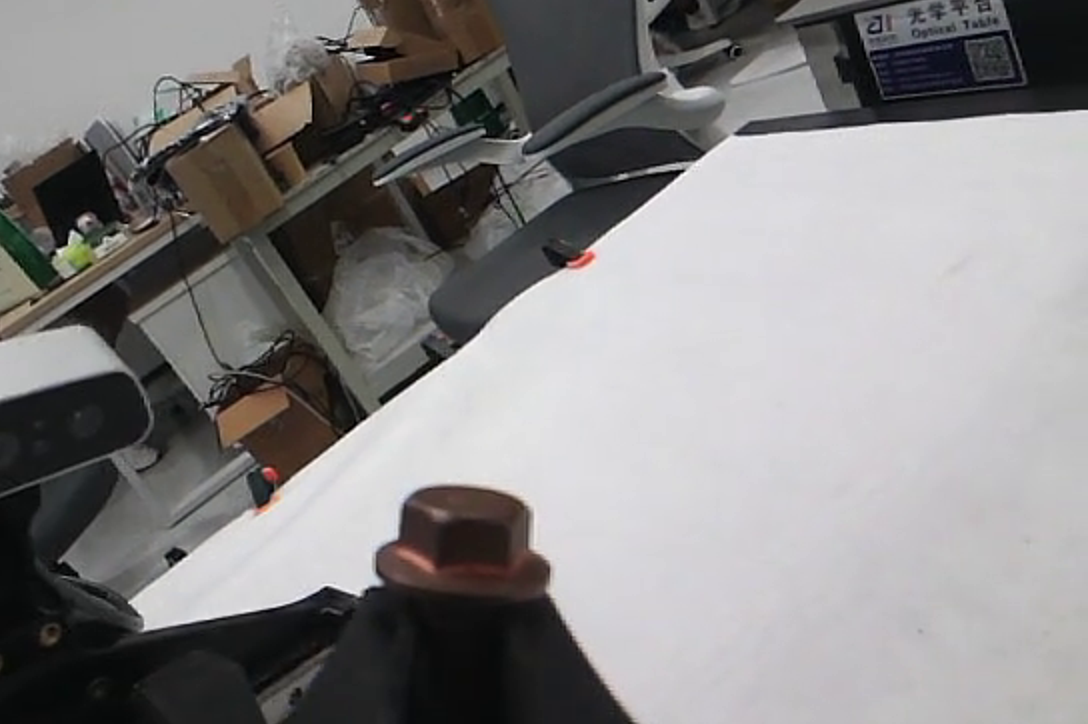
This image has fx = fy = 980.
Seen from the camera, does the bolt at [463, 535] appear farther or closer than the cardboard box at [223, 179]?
closer

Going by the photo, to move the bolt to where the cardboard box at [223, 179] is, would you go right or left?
left

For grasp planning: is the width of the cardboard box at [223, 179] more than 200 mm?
No

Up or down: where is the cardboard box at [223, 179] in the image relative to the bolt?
up

